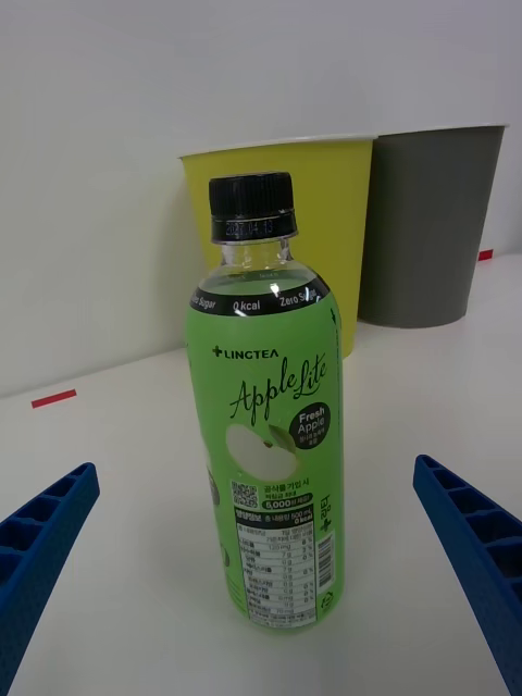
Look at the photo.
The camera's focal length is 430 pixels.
Prompt: What depth would a depth sensor at the camera report for the surface at (x=174, y=120)?
Options: 48.4 cm | 76.8 cm
Response: 48.4 cm

Prompt: Is the surface at (x=358, y=586) more than 50 cm from where the picture was taken?
Options: No | Yes
Response: No

Prompt: Find the depth of the surface at (x=175, y=368).
Options: 110.2 cm | 51.8 cm
Response: 51.8 cm

Prompt: Now determine: the surface at (x=277, y=122) or the surface at (x=120, y=50), which is farther from the camera?
Options: the surface at (x=120, y=50) | the surface at (x=277, y=122)
Response: the surface at (x=277, y=122)

Prompt: Compute the depth of the surface at (x=198, y=207) in camera coordinates.
Options: 16.3 cm | 26.6 cm | 43.4 cm
Response: 43.4 cm

Prompt: If I drew a straight line from the surface at (x=71, y=222) to the surface at (x=175, y=368), how long would it be?
Options: 136.6 cm | 38.0 cm | 72.0 cm | 20.0 cm
Response: 20.0 cm

